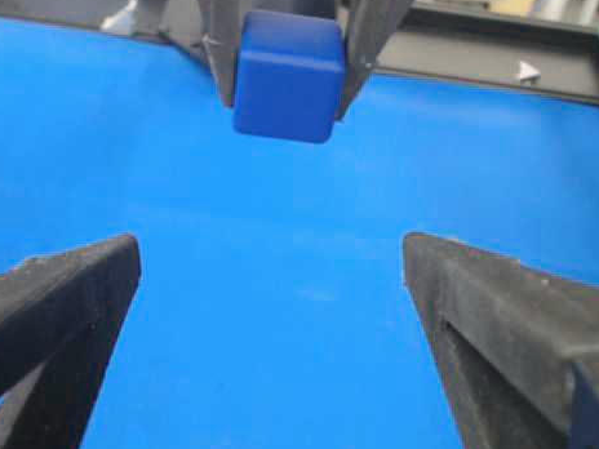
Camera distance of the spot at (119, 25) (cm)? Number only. 75.8
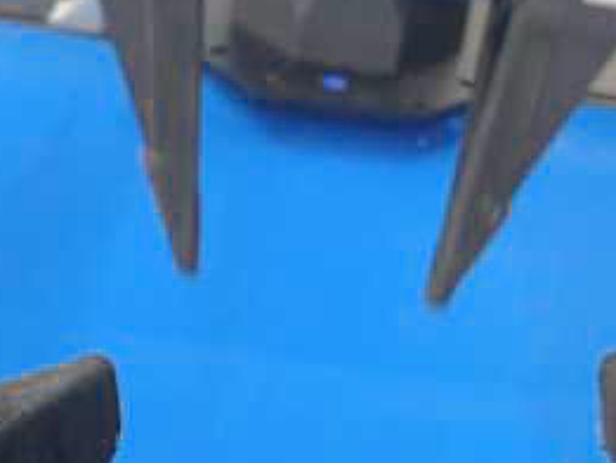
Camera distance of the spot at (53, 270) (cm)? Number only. 62.3
